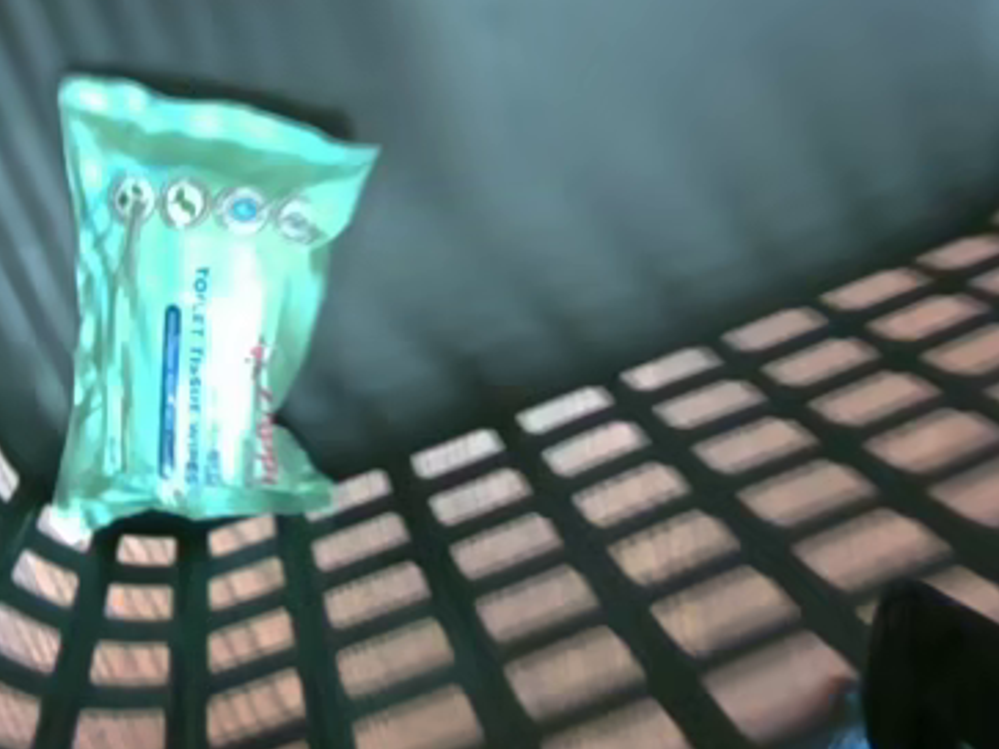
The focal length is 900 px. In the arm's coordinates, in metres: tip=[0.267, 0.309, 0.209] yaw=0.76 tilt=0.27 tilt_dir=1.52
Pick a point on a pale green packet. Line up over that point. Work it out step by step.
Pale green packet: pixel (213, 188)
Where the gripper would land: (277, 283)
Offset right in the image ≈ -0.016 m
Offset up in the image ≈ 0.025 m
Image right, in the arm's axes = (cos(yaw), sin(yaw)) = (cos(0.76), sin(0.76)) = (0.725, 0.689)
Image up, in the arm's axes = (-sin(yaw), cos(yaw)) = (-0.689, 0.725)
Move = offset right × image right + offset up × image up = -0.016 × (0.725, 0.689) + 0.025 × (-0.689, 0.725) = (-0.029, 0.007) m
New position = tip + move = (0.267, 0.309) + (-0.029, 0.007) = (0.238, 0.316) m
Distance to move = √((-0.029)² + 0.007²) = 0.030 m
Lined up before the move (within 0.02 m)? 0.030 ≥ 0.02, so no
